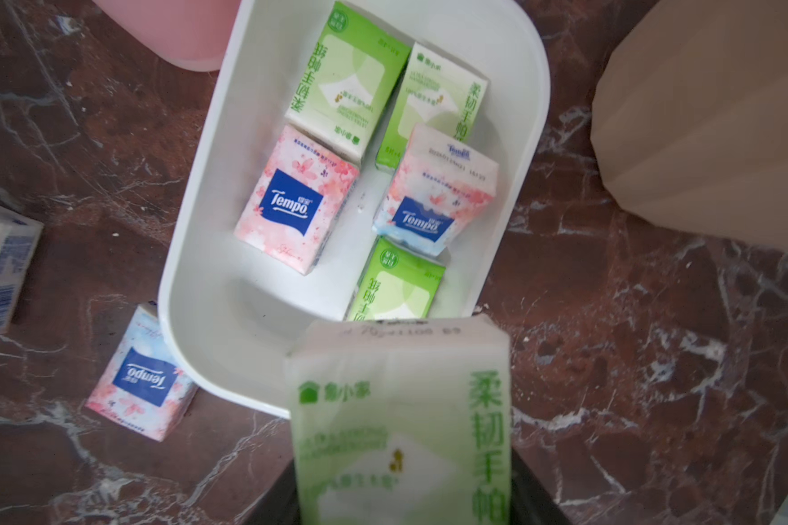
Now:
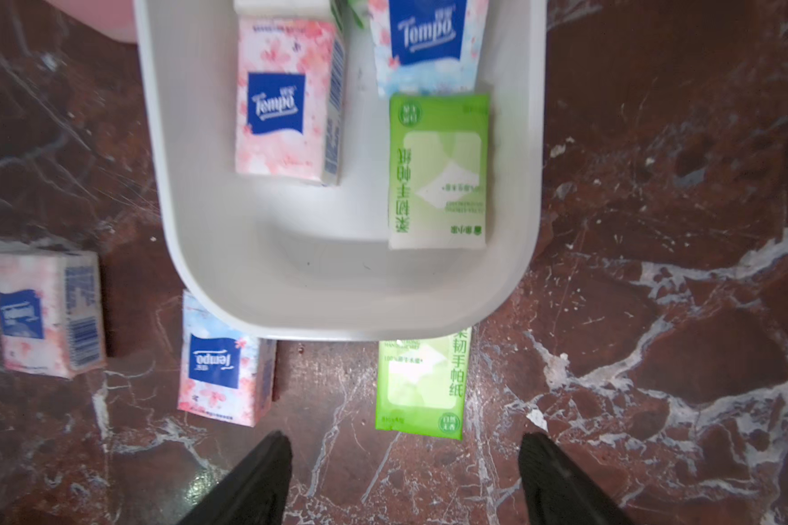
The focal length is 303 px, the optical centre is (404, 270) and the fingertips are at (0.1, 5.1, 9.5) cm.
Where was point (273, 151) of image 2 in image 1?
[274, 237]
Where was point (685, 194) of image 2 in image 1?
[538, 368]
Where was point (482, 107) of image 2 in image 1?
[438, 276]
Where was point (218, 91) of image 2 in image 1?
[244, 165]
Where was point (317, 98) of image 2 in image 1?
[325, 216]
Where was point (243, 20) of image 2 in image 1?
[288, 128]
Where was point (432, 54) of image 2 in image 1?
[418, 232]
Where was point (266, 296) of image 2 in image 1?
[223, 348]
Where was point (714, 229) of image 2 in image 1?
[545, 395]
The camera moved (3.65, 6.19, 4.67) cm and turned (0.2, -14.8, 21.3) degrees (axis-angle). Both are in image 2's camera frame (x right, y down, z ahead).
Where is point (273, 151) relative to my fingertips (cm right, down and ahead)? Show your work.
Same point in image 1: (274, 237)
Lens distortion: small
Corrected for the turn = (274, 237) rotated by (-0.2, 14.8, -21.3) degrees = (355, 273)
Shift in y = 273 - 151 = 122 px
Pixels from centre = 273 - 270 = 3 px
Depth = (focal length * move down - pixels from centre * move ahead) / shift = (303 * 6.19 - 3 * 4.67) / 122 = (1875.57 - 14.01) / 122 = 1861.56 / 122 = 15.3 cm
Right of the camera ≈ -6.6 cm
Down from the camera ≈ -5.6 cm
From the fingertips = (right, down, depth) - fingertips = (-6.6, -5.6, 15.3) - (0.1, 5.1, 9.5) = (-6.7, -10.7, 5.8) cm
Would closing now pinch that exact spot? no
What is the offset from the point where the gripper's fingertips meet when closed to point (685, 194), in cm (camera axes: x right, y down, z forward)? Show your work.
Same point in image 1: (538, 368)
Lens distortion: small, but non-square pixels can throw off triangulation
Depth ≈ 17.7 cm
Right of the camera ≈ 16.5 cm
Down from the camera ≈ -4.1 cm
From the fingertips = (right, down, depth) - fingertips = (16.5, -4.1, 17.7) - (0.1, 5.1, 9.5) = (16.4, -9.2, 8.2) cm
Would closing now pinch that exact spot? no
